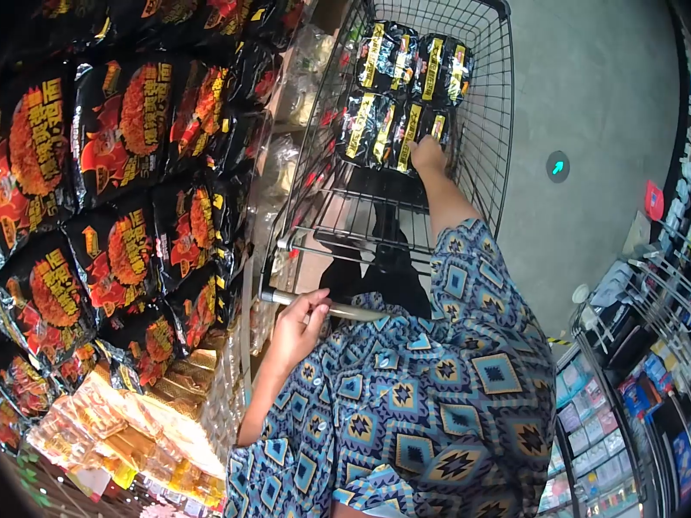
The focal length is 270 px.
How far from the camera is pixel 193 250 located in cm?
41.9

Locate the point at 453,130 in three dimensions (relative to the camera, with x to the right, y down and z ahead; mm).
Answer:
(361, -434, 769)

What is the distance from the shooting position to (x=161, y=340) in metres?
0.408

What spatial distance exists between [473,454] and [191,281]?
0.514m

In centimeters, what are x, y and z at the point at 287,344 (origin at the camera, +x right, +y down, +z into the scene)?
(-9.2, 13.3, 39.5)

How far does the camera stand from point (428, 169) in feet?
1.651

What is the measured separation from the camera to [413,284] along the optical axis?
560mm

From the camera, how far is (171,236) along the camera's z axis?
362 millimetres

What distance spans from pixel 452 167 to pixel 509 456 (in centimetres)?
82.2

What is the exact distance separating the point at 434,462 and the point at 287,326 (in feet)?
0.985

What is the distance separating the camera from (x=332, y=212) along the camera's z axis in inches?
52.68

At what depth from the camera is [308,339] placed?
0.405 metres

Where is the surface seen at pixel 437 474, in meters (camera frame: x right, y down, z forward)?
(0.063, 0.153, 0.133)

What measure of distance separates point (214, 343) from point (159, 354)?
0.189 metres

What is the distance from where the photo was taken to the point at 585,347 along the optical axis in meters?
1.304

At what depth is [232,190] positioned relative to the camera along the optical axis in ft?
1.499

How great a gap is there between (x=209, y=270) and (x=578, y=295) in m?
2.048

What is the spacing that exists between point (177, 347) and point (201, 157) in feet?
1.299
